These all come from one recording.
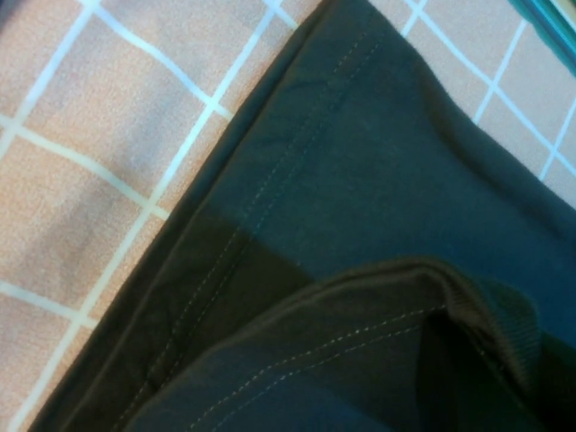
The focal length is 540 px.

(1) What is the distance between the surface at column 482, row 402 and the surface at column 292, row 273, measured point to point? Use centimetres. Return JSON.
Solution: {"answer_cm": 10.0}
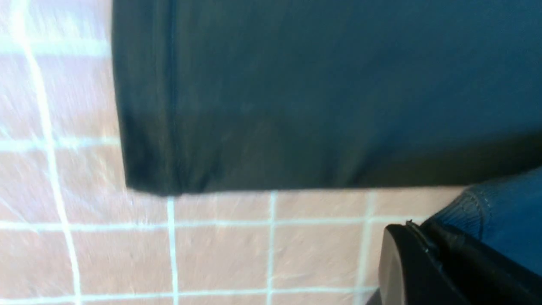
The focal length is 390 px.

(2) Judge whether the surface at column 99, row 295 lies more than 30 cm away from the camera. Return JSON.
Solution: {"answer": false}
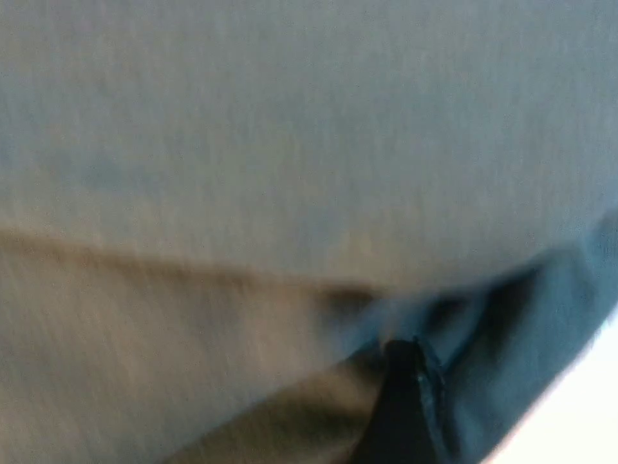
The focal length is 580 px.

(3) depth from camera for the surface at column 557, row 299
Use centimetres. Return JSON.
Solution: {"answer_cm": 13.2}
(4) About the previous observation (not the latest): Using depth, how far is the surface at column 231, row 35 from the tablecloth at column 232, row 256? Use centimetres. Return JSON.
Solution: {"answer_cm": 10.5}
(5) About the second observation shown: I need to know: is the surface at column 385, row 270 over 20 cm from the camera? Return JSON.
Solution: {"answer": false}
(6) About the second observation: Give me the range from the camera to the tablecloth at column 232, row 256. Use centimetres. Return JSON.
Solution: {"answer_cm": 19.3}
